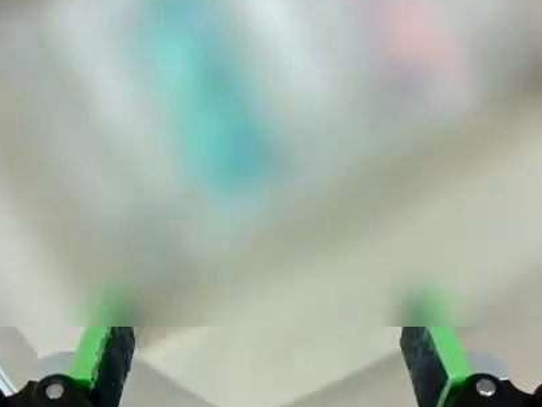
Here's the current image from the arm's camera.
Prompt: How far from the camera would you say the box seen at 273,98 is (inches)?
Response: Maybe 13.0 in.

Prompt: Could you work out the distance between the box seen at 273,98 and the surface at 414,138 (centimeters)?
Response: Roughly 10.5 cm.

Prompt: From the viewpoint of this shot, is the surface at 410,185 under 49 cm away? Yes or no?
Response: Yes.

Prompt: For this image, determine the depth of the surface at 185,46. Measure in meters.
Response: The camera is 0.318 m from the surface at 185,46.

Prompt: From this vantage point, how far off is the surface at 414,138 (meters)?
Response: Around 0.338 m.

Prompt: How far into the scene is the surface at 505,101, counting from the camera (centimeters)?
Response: The depth is 32.4 cm.

